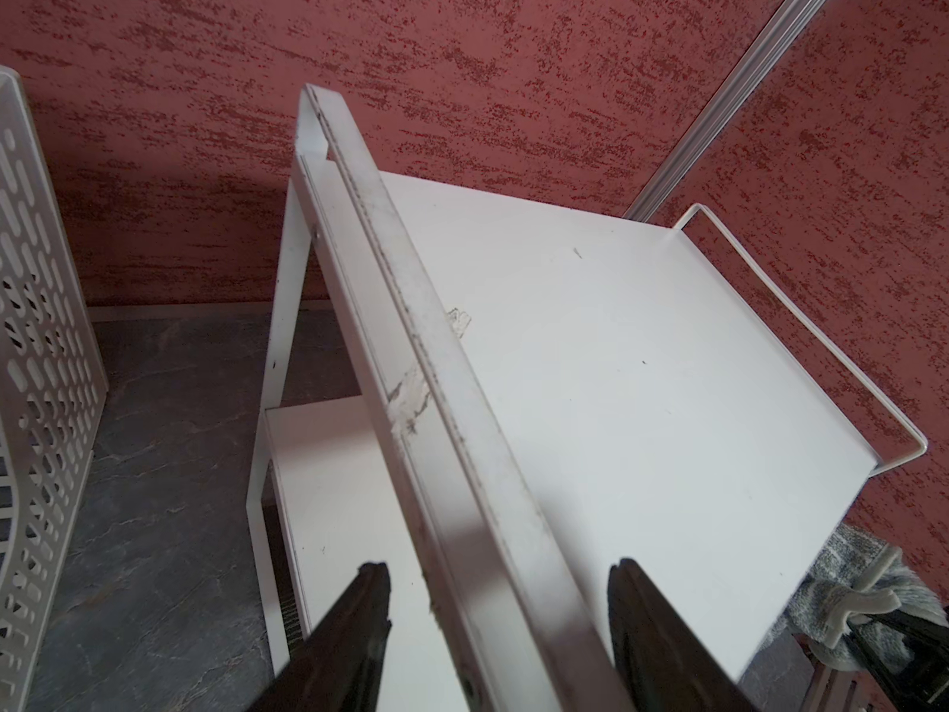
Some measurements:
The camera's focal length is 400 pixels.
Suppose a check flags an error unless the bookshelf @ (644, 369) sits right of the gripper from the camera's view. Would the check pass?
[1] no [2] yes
[2]

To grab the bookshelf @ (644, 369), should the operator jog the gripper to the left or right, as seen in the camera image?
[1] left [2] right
[2]

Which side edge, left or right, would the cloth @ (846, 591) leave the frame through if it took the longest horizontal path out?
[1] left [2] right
[1]

